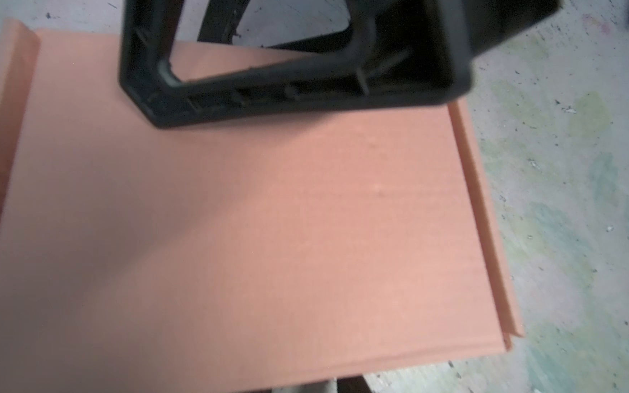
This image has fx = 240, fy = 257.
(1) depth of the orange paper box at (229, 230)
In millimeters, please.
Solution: Roughly 68 mm.
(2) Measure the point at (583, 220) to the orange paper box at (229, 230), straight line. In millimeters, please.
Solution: Roughly 210 mm.
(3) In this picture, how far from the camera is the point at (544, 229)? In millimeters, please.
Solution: Roughly 148 mm.
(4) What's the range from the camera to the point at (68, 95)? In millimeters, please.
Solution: Roughly 75 mm.
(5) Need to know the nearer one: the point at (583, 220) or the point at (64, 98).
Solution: The point at (64, 98).
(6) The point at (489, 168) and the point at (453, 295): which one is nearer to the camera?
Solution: The point at (453, 295).
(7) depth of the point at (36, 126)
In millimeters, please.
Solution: Roughly 71 mm.
